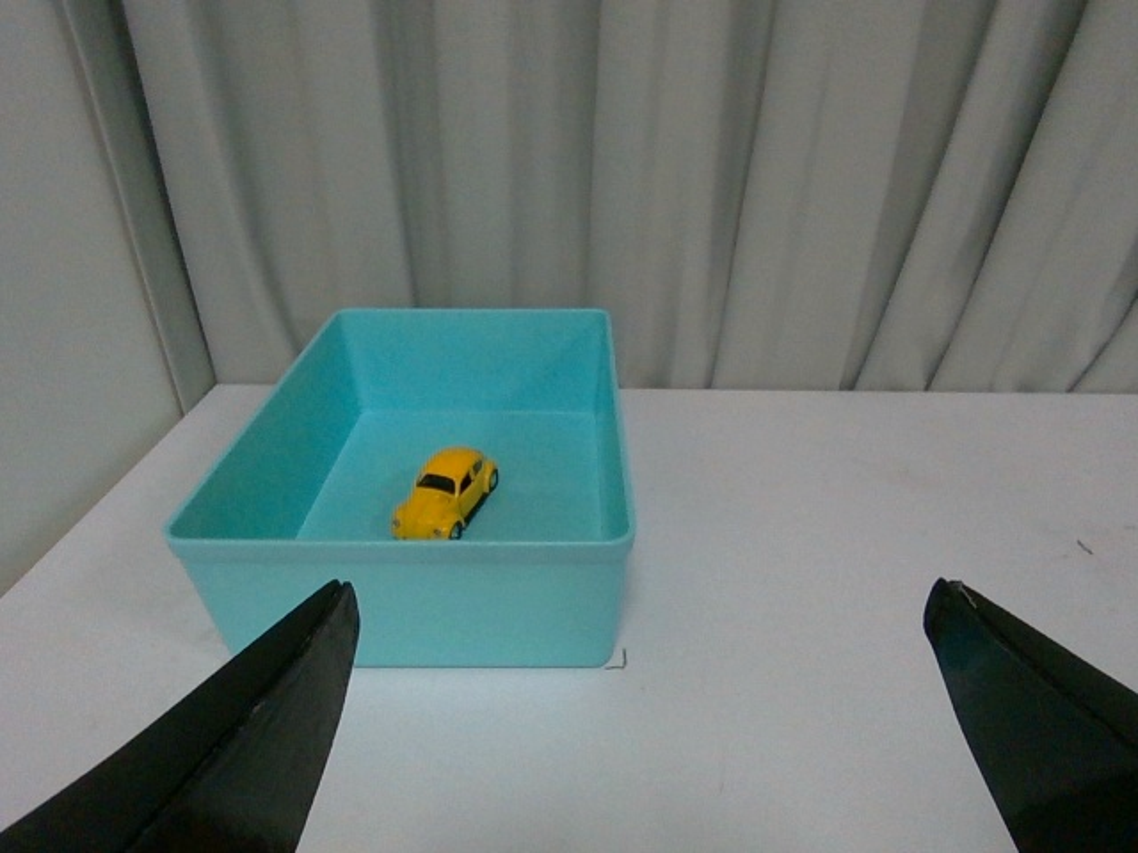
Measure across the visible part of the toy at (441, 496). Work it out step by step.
Real size ≈ 4.6 cm
Endpoints: (416, 479), (470, 517)
Size in pixels = sqrt((470 - 416)^2 + (517 - 479)^2) = 66 px
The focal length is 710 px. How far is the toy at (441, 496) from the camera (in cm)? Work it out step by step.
Depth = focal length * real size / size in pixels = 710 * 4.6 / 66 = 49.5 cm
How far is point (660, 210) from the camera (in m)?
0.587
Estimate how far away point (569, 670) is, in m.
0.414
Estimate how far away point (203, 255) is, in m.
0.607
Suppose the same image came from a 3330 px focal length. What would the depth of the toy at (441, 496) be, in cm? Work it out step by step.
Depth = focal length * real size / size in pixels = 3330 * 4.6 / 66 = 232.1 cm
